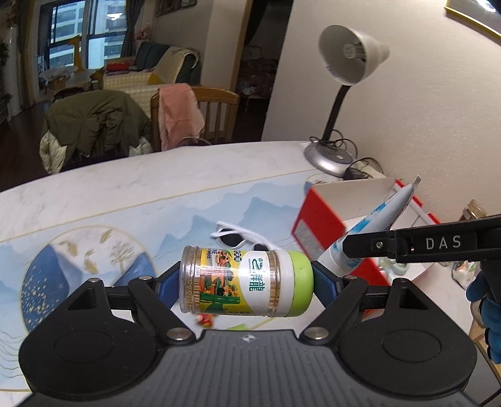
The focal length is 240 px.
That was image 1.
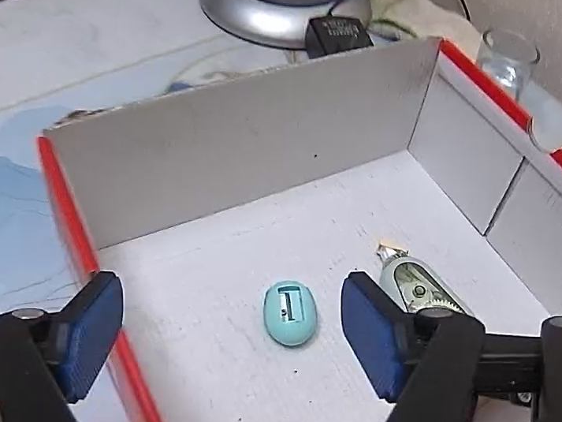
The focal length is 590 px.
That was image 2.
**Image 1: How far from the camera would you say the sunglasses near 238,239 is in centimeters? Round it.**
40

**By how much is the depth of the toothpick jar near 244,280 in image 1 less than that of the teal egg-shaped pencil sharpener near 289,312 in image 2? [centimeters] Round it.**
21

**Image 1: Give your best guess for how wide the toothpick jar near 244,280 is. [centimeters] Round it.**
4

